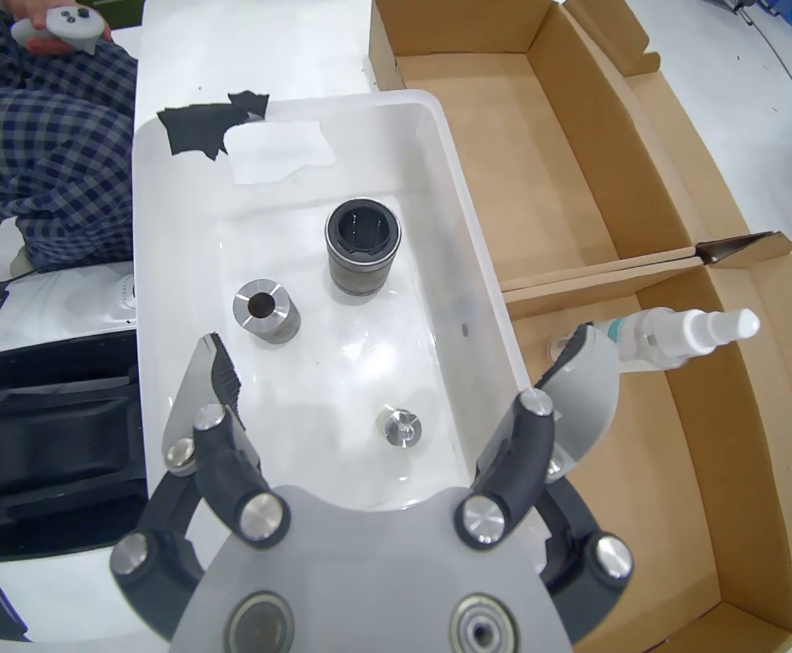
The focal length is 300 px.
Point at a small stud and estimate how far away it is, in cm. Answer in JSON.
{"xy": [400, 426], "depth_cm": 19.5}
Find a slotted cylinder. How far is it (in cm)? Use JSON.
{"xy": [266, 311], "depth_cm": 21.0}
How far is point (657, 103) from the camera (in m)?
0.39
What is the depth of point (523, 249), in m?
0.28
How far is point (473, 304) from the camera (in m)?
0.19
